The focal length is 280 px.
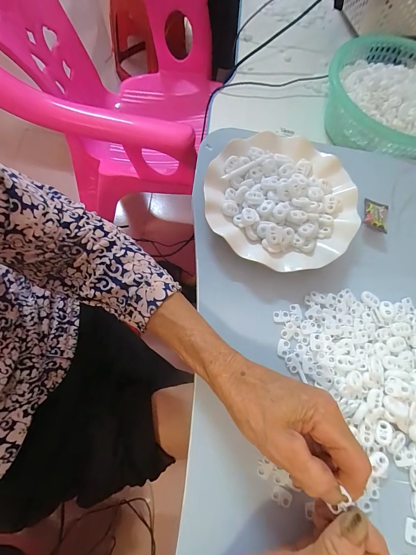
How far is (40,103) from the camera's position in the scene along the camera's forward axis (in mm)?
467

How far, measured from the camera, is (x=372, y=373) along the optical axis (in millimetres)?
275

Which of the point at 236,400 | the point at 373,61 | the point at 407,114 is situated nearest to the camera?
the point at 236,400

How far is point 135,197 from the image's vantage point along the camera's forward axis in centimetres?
119.5

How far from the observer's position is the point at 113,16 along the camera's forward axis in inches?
54.93

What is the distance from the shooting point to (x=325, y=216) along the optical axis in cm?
33.0

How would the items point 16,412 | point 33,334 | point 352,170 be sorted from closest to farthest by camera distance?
point 16,412
point 33,334
point 352,170

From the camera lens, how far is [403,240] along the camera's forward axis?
35.3 cm

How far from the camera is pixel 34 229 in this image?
0.792 ft

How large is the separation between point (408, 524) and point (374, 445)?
66mm

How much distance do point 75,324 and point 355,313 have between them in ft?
1.191

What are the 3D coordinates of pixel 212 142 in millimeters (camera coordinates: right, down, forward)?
(5, -180, 369)

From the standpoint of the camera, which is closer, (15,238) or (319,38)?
(15,238)

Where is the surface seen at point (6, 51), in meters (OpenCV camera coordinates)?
(-0.386, -0.433, 0.530)

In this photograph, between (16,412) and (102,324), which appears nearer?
(16,412)

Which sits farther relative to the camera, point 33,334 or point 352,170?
point 352,170

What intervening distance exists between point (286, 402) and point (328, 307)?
0.146 m

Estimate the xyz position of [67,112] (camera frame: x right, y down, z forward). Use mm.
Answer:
(-245, -289, 484)

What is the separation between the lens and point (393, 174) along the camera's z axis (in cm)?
38.8

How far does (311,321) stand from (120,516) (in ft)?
2.742

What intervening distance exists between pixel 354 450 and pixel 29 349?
34.1cm

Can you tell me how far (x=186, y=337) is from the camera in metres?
0.243

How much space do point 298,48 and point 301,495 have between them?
803 millimetres
